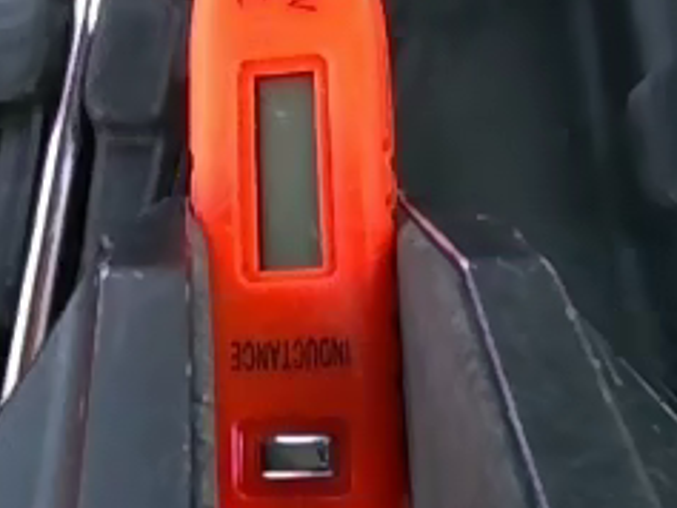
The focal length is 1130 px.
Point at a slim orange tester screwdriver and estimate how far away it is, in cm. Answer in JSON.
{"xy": [278, 87], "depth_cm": 9.9}
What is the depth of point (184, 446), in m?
0.064
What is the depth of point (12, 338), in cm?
14.8
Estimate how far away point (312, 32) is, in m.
0.100
